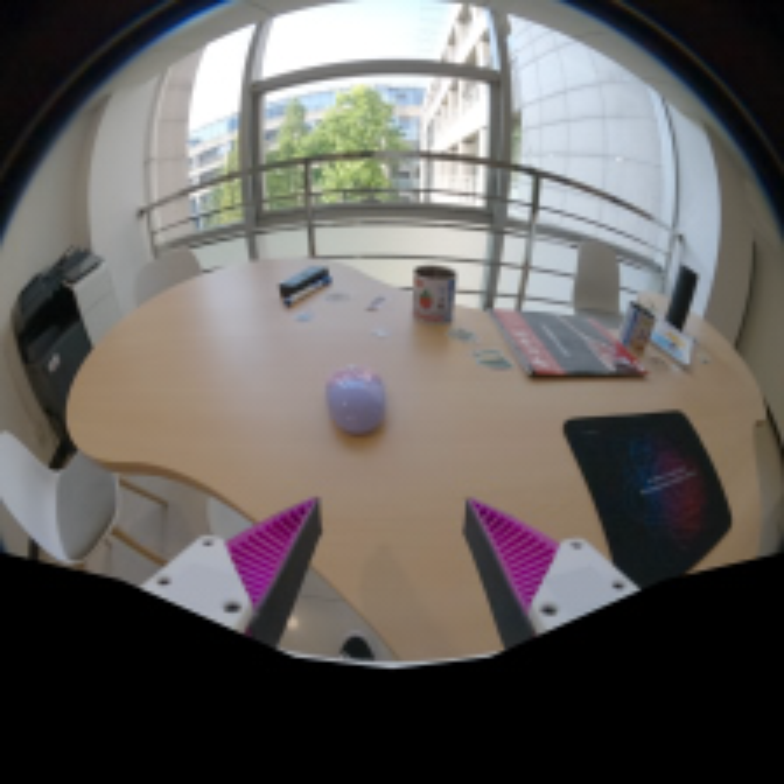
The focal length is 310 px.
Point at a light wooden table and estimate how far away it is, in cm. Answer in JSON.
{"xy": [246, 404], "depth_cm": 35.2}
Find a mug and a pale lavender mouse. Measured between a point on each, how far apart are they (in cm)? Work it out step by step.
Mug: pixel (435, 292), depth ~ 47.0 cm
Pale lavender mouse: pixel (358, 400), depth ~ 31.2 cm
Offset in the image plane ~ 19.7 cm
Depth offset = 47.0 - 31.2 = 15.8 cm
Straight-line distance = sqrt(offset in the image plane**2 + depth offset**2) = sqrt(19.7**2 + 15.8**2) = 25.3 cm
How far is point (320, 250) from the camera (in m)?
1.682
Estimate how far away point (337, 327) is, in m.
0.502
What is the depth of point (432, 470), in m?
0.286
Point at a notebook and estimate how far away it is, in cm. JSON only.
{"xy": [554, 341], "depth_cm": 47.0}
